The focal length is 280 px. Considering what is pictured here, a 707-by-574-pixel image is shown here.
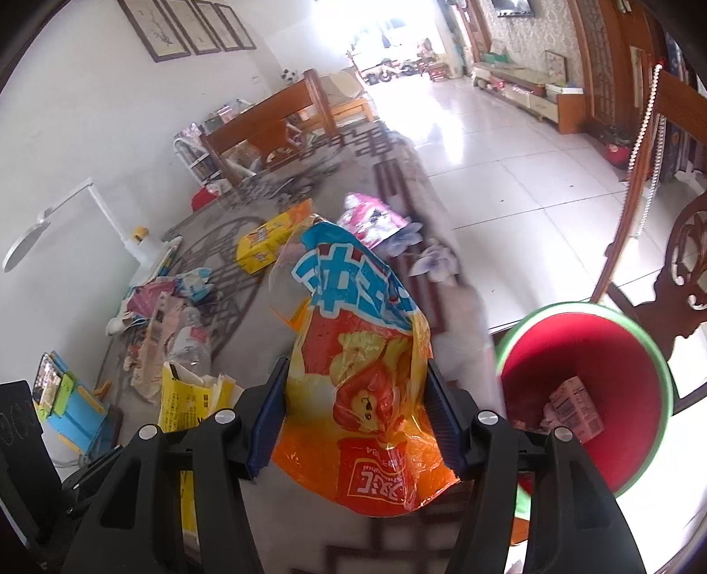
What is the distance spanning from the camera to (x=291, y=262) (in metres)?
0.107

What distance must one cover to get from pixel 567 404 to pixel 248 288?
0.523 m

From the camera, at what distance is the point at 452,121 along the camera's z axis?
87.55 inches

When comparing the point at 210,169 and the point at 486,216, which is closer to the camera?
the point at 210,169

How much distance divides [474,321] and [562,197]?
1.536 m

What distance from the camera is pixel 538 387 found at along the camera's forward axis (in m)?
0.344

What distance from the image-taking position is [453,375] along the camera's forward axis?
0.195m

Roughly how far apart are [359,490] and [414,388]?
0.051 meters

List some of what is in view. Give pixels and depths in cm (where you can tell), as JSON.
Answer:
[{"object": "pink carton", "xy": [575, 407], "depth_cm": 28.2}, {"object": "wooden chair", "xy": [664, 307]}]

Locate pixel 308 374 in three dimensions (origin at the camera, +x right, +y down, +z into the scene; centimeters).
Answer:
(-1.5, 3.0, 8.9)

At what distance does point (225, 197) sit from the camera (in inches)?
29.47

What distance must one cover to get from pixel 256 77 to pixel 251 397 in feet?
9.736

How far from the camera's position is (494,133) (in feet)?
6.007

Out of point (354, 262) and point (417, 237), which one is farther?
point (417, 237)

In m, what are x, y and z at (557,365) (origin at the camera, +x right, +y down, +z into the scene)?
(0.305, 0.114, 0.313)

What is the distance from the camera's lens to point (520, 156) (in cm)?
152.0

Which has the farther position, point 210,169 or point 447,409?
point 210,169

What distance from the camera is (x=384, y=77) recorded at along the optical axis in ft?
13.479
